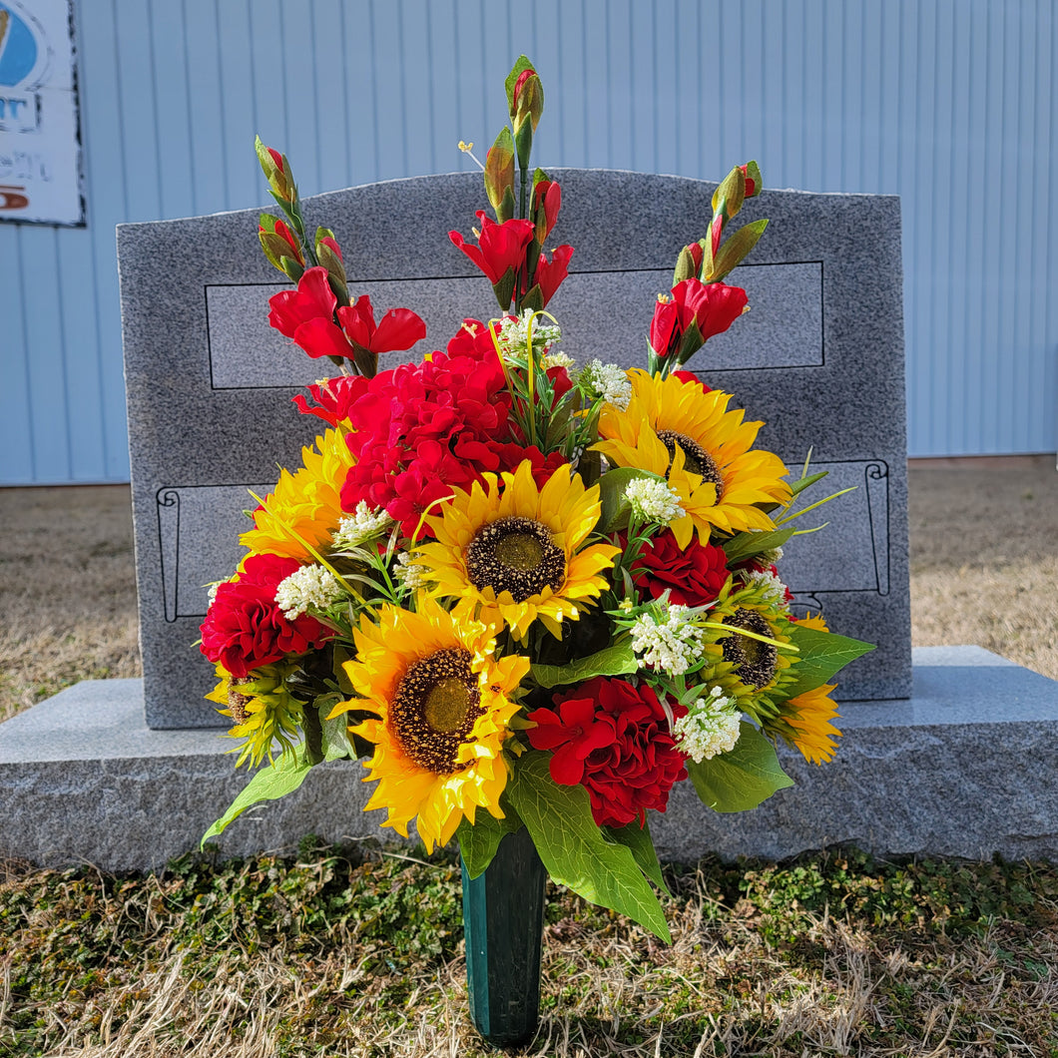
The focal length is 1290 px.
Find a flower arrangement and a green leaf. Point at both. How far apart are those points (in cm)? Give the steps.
Flower arrangement: pixel (525, 558), depth: about 90.5 cm
Green leaf: pixel (582, 845), depth: about 93.6 cm
Gap in the image plane: about 21.4 cm
Depth gap = 93.6 - 90.5 = 3.1 cm
Straight-line distance = sqrt(gap in the image plane^2 + depth gap^2) = sqrt(21.4^2 + 3.1^2) = 21.6 cm
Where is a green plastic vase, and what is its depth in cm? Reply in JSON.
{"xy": [505, 939], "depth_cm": 115.1}
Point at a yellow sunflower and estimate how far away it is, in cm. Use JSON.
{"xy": [433, 717], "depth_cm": 89.1}
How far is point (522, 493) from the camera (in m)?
0.917
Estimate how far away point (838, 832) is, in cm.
161.9
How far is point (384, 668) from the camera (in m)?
0.891
